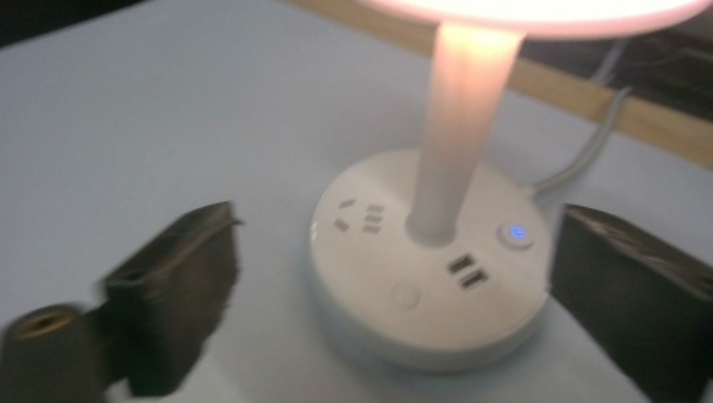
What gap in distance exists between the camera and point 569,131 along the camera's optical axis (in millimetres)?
271

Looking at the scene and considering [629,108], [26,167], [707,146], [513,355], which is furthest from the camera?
[629,108]

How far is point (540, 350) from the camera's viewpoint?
0.17m

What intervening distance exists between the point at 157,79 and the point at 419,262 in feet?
0.92

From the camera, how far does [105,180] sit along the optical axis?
0.23 metres

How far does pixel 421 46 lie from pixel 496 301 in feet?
0.95

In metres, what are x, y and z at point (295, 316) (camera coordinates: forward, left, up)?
(0.176, 0.029, -0.056)

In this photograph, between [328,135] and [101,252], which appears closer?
[101,252]

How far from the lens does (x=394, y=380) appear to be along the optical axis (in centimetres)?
15.8

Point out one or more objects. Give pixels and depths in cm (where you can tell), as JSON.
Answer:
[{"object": "white cable", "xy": [589, 146]}, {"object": "round push button", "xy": [404, 296], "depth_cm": 15.2}, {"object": "small blue-lit button", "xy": [513, 234], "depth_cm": 16.9}]

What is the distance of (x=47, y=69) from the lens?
0.32m

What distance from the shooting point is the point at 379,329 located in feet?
0.48

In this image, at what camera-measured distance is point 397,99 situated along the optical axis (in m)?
0.29

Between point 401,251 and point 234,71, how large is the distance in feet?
0.79

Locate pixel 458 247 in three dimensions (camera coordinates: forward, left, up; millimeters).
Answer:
(167, -47, -21)

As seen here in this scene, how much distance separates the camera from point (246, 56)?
1.103 feet

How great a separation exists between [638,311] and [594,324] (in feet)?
0.04

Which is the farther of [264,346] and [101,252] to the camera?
[101,252]
